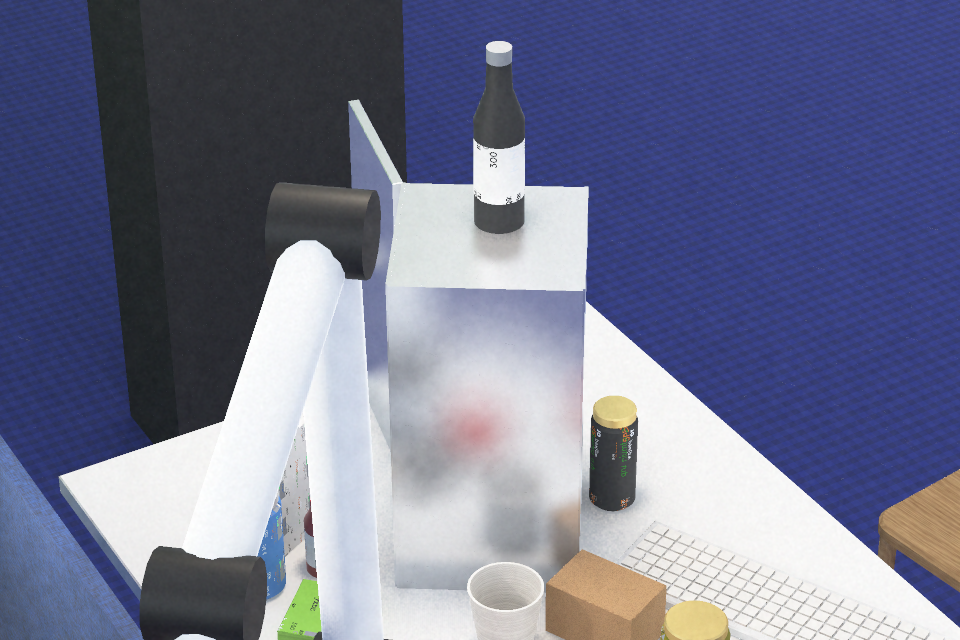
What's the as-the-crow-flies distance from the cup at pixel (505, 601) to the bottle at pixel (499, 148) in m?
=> 0.55
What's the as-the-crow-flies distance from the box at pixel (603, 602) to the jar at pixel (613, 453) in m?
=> 0.27
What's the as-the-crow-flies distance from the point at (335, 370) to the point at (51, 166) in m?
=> 3.41
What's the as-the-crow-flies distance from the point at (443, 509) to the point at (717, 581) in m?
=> 0.35
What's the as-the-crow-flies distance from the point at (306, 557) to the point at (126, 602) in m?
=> 1.40
